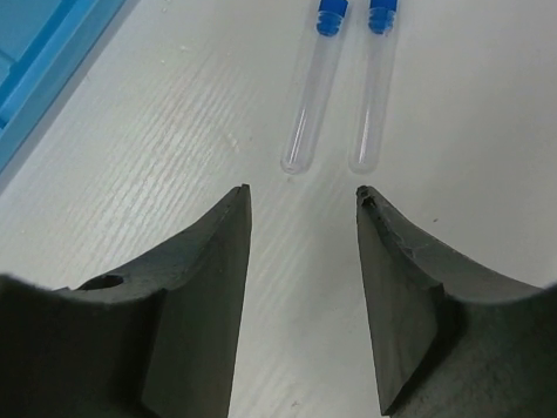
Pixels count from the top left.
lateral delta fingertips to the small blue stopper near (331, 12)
right by 12 mm
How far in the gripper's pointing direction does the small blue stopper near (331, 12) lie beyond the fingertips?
97 mm
